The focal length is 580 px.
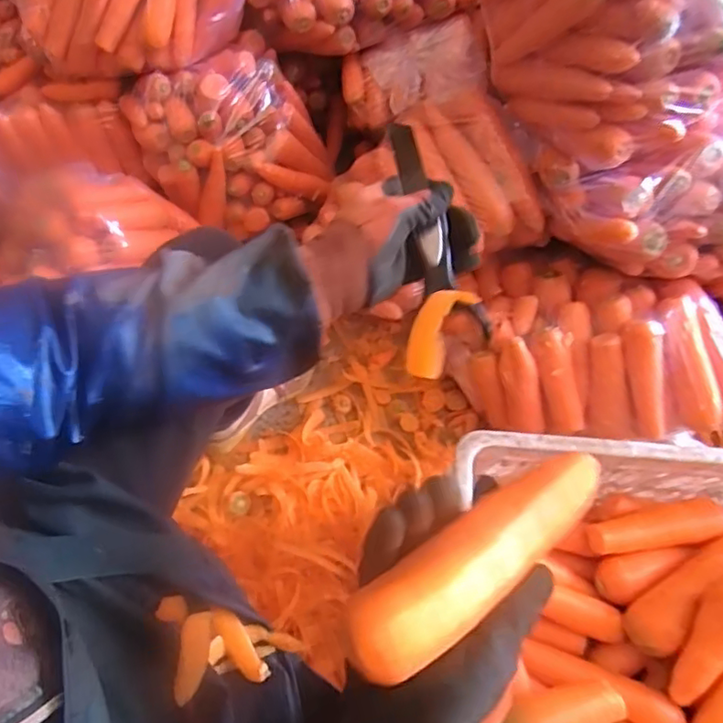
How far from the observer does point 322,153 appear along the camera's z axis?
104.3 centimetres

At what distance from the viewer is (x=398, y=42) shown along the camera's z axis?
98.9cm

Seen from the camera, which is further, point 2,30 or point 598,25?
point 2,30

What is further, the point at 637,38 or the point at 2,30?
the point at 2,30

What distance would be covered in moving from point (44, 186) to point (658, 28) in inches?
30.53

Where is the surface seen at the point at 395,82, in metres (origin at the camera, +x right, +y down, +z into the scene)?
(0.048, -0.490, 1.002)

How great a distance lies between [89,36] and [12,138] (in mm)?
220

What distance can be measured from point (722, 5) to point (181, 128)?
73.2 cm

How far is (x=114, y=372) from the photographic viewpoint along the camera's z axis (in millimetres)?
362

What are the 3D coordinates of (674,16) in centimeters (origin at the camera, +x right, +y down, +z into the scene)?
(30.0, -35.0, 62.3)

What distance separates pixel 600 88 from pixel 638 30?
0.203ft

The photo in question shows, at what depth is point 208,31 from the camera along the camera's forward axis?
2.867 feet

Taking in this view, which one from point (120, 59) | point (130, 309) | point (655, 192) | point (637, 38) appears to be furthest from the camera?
point (120, 59)

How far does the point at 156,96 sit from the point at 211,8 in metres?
0.163

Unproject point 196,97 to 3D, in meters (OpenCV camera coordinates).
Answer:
(-0.273, -0.431, 0.874)

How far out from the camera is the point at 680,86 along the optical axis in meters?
0.678

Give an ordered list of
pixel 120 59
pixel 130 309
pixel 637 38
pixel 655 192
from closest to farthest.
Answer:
pixel 130 309
pixel 637 38
pixel 655 192
pixel 120 59

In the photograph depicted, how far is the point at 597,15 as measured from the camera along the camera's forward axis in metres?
0.657

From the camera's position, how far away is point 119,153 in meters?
0.997

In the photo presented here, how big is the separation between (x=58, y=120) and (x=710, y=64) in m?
0.963

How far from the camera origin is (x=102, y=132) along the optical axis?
978 millimetres

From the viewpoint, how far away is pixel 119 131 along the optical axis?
97.7 cm

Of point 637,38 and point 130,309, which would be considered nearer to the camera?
point 130,309
